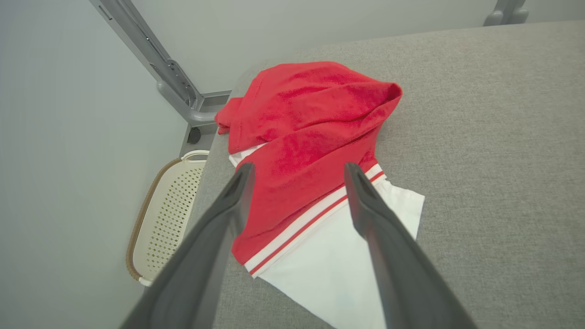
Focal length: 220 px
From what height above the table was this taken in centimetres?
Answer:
23 cm
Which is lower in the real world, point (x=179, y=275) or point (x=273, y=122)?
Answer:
point (x=273, y=122)
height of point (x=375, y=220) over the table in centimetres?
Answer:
15 cm
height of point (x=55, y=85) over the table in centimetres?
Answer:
8 cm
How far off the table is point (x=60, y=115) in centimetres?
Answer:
5 cm
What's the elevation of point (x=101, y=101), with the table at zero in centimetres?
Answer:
0 cm
